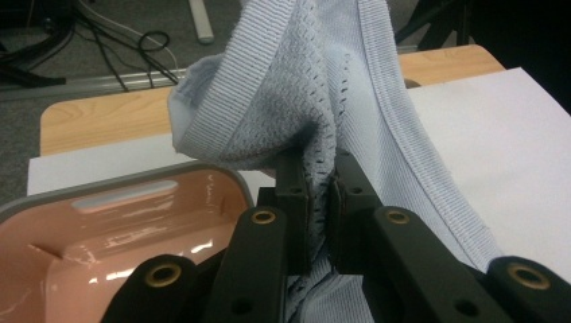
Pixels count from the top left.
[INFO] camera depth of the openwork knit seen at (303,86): 9.0 centimetres
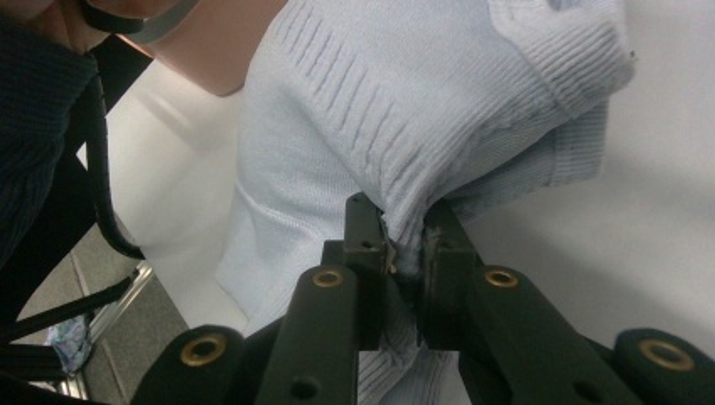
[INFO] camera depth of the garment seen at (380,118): 9.0 centimetres
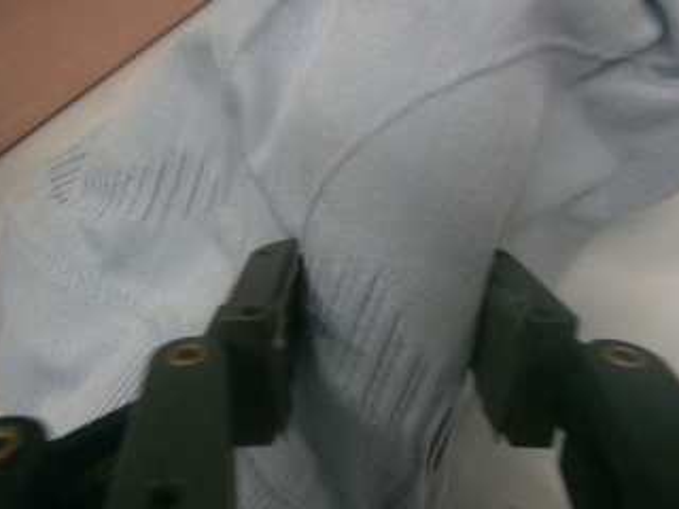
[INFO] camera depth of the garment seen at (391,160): 8.3 centimetres
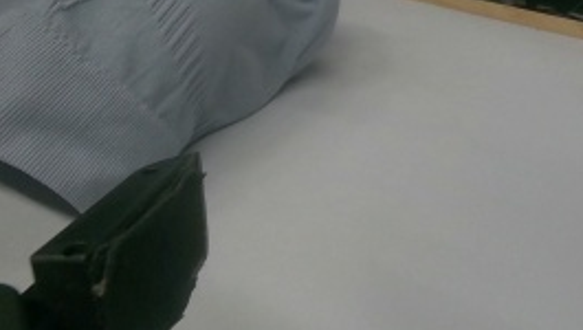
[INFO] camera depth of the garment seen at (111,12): 22.6 centimetres
